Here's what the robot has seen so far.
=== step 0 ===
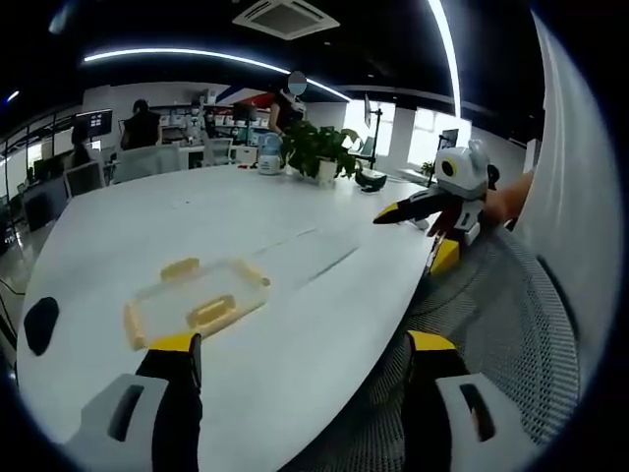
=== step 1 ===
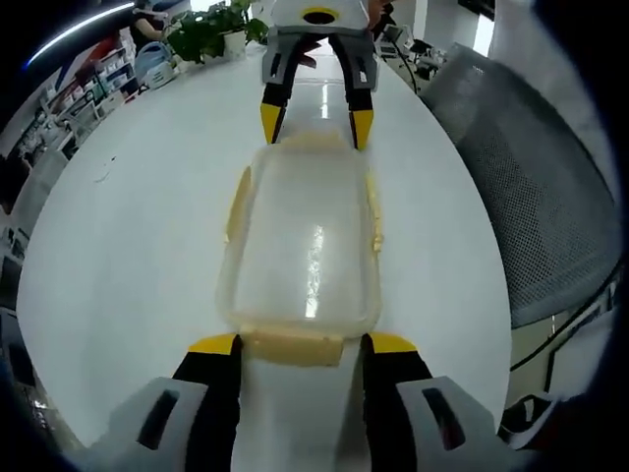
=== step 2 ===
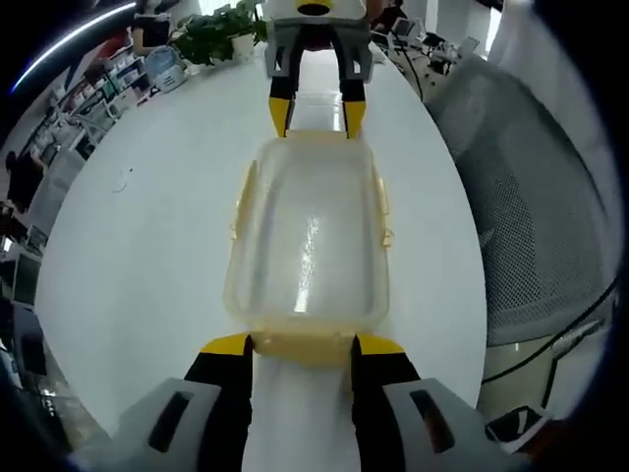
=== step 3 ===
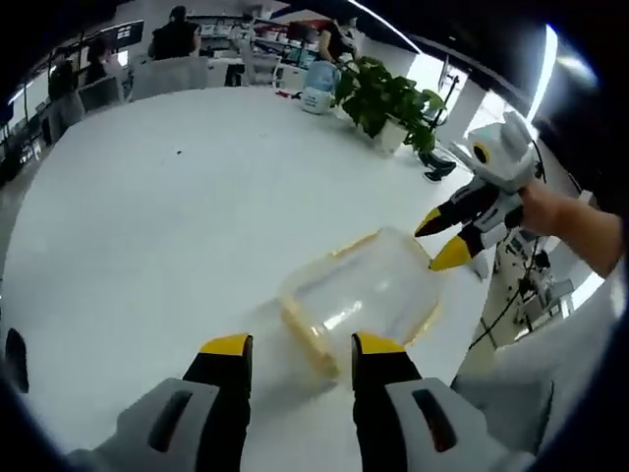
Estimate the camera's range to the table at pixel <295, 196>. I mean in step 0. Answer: 70 cm
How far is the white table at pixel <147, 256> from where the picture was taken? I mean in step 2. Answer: 21 cm
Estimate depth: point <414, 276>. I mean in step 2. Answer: 17 cm
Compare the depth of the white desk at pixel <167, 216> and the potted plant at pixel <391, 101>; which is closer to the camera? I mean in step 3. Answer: the white desk
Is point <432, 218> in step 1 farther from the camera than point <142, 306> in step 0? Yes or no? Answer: no
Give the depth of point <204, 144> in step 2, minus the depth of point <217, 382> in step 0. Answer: 15 cm
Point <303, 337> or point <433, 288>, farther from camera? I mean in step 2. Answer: point <433, 288>
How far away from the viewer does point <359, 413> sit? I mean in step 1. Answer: 9 cm
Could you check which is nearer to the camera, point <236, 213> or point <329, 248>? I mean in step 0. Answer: point <329, 248>
